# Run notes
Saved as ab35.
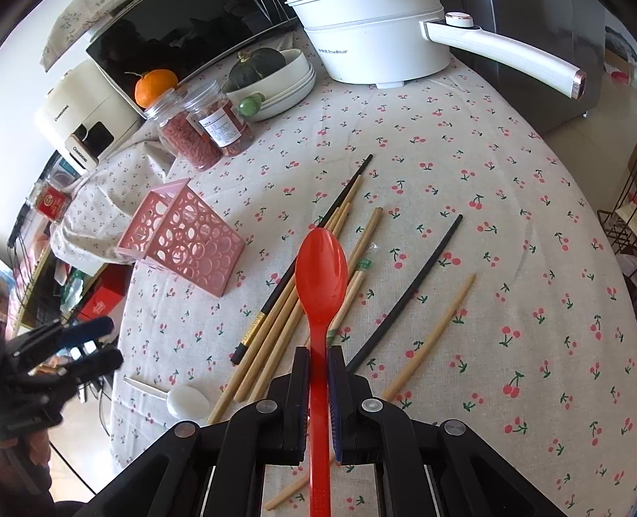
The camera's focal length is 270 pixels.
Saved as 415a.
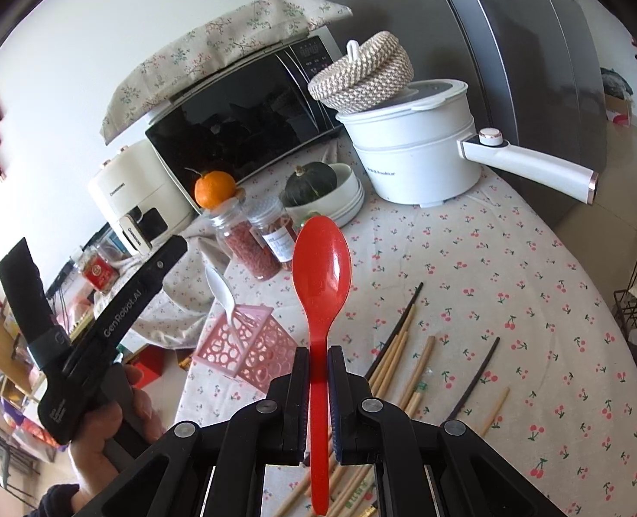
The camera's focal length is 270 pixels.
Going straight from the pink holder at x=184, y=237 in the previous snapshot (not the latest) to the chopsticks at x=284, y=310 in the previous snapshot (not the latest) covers 0.106 m.
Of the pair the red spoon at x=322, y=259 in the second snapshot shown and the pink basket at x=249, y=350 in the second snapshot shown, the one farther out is the pink basket.
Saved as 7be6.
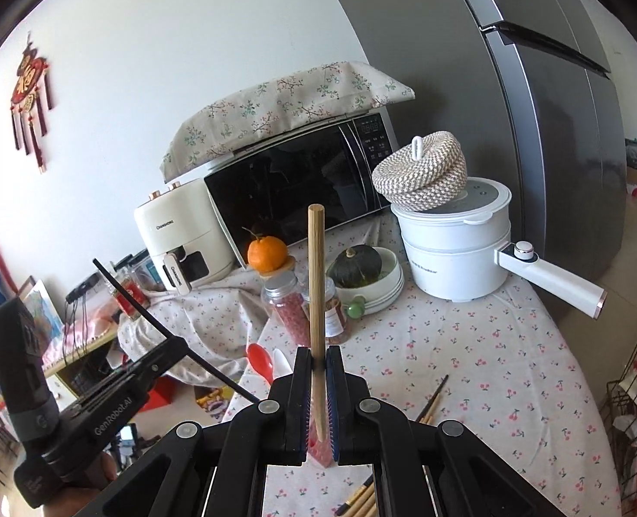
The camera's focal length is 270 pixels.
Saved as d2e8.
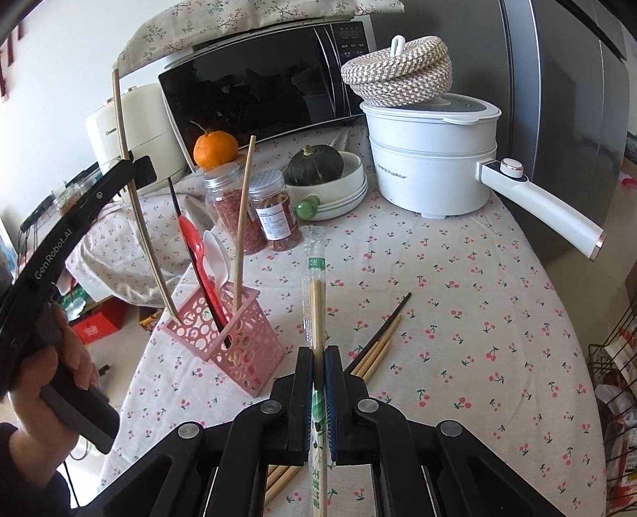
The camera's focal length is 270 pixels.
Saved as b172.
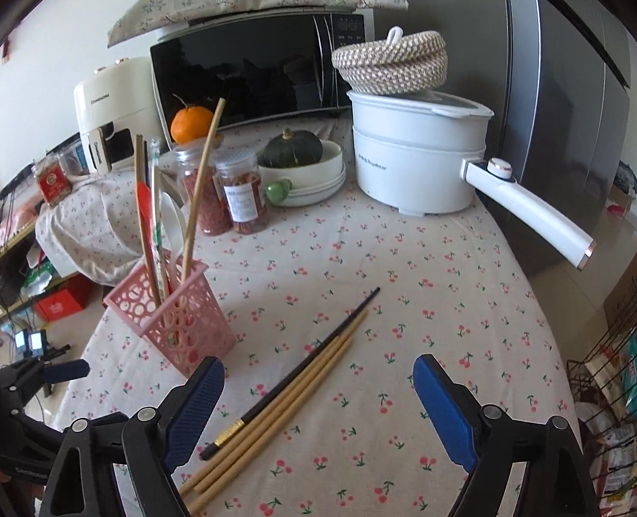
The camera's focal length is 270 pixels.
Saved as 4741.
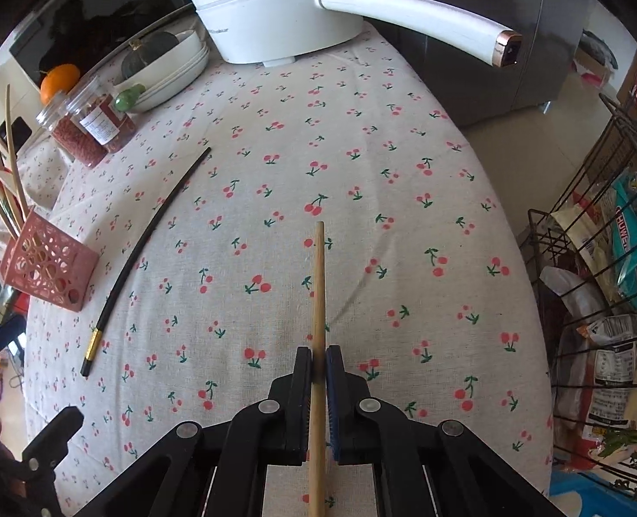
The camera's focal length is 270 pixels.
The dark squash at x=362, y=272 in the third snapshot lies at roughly 0.501 m from the camera.
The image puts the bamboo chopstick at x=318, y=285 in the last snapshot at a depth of 0.141 m.
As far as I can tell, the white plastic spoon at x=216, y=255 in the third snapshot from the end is 0.231 m from the camera.
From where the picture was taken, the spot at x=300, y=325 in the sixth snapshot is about 0.148 m away.
